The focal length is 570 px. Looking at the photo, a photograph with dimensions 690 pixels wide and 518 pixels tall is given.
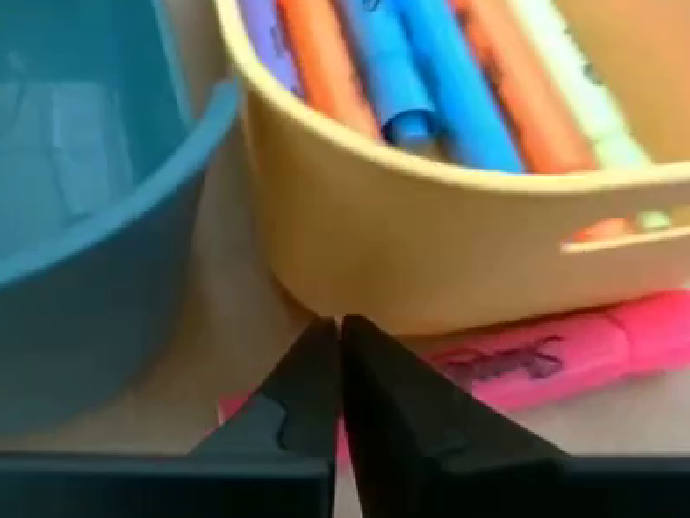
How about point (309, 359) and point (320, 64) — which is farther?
point (320, 64)

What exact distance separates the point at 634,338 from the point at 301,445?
0.106 m

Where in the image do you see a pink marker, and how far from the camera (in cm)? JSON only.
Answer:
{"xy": [539, 355], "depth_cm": 13.4}

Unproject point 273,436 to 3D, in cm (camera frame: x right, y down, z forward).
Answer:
(-0.8, 1.9, 6.2)

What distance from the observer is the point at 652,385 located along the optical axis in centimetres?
15.3

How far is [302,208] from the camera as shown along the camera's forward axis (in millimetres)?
95

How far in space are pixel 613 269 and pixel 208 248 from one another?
0.094 m

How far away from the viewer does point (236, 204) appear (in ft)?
0.516

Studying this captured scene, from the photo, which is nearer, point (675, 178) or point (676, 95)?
point (675, 178)

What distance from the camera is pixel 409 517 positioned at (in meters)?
0.067

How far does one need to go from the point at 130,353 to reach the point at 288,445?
0.058 m

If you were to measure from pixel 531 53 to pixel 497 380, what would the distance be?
0.108 m

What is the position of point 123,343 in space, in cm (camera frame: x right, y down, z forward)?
(-4.0, 1.5, 9.9)

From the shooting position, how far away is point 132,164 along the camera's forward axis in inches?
6.14

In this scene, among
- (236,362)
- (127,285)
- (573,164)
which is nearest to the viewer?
(127,285)

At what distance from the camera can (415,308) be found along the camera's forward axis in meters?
0.117

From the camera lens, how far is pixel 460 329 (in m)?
0.135

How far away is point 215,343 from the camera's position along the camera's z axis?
0.446 feet
